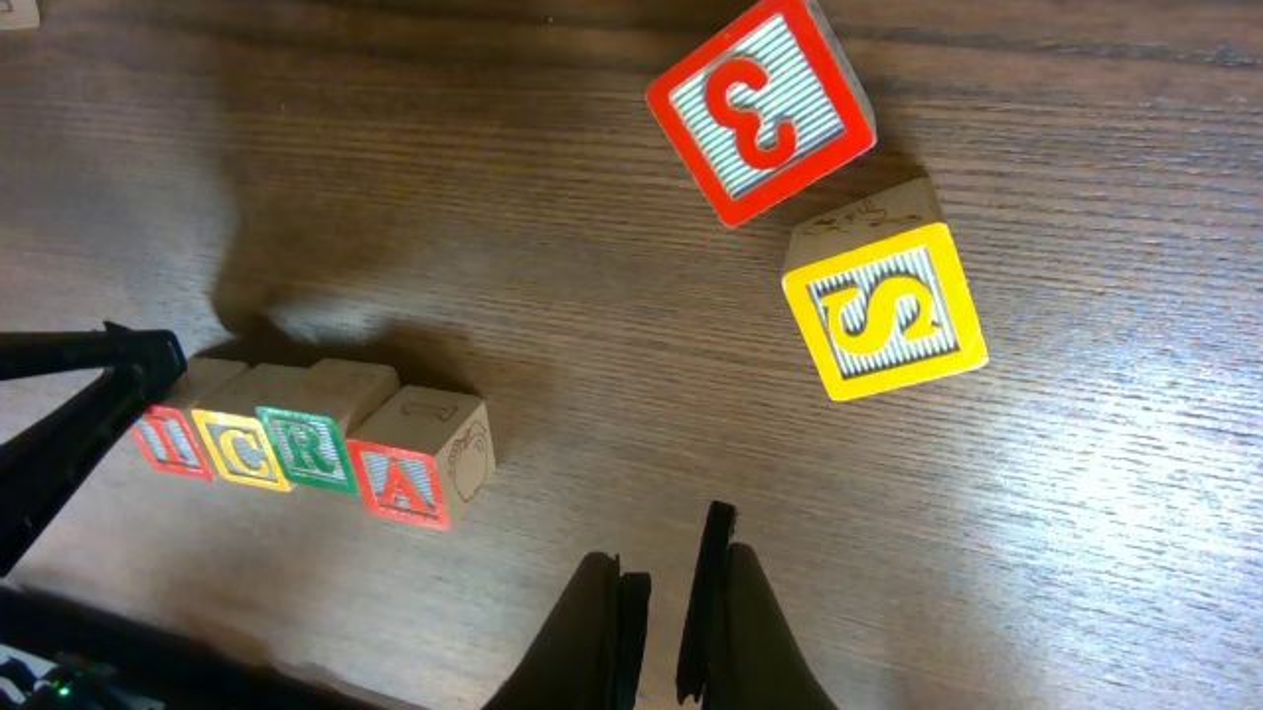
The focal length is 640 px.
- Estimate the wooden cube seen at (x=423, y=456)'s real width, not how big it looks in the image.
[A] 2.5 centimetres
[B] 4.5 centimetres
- [B]
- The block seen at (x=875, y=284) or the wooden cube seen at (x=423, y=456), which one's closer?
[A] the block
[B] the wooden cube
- [A]
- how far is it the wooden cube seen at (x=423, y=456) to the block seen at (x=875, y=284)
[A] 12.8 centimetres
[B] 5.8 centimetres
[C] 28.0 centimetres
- [A]
